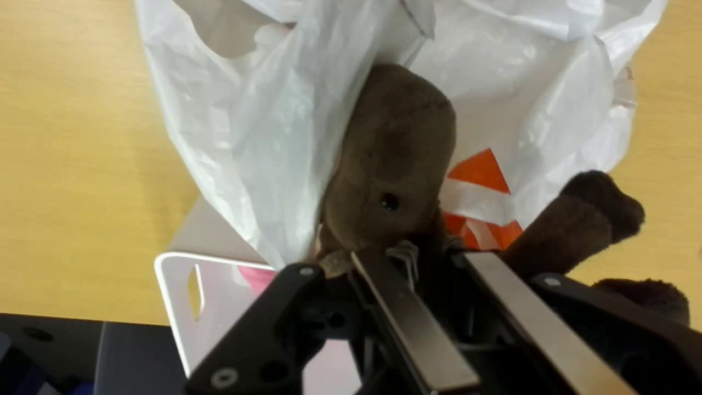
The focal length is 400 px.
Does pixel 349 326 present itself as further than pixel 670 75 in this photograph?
No

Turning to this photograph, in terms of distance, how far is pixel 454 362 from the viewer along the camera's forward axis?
7.9 centimetres

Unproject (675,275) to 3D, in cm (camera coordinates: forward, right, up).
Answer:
(55.6, 44.6, -10.5)

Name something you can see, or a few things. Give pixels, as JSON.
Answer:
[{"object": "brown moose toy", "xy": [392, 159]}]

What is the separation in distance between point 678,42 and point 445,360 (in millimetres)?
413

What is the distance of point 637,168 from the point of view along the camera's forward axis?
1.440 ft

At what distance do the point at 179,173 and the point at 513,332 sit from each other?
17.52 inches

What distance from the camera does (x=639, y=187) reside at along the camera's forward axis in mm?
456

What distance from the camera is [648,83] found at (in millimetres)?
375

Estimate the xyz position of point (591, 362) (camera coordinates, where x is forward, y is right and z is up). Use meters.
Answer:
(0.078, 0.046, -0.032)

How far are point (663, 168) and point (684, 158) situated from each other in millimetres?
20

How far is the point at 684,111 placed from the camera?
39.1 centimetres

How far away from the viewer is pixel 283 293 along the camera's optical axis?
0.109m

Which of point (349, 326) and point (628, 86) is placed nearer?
point (349, 326)

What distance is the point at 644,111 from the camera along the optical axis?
1.291 feet

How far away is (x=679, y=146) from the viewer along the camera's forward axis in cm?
41.7

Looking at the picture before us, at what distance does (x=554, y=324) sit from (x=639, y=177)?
17.81 inches
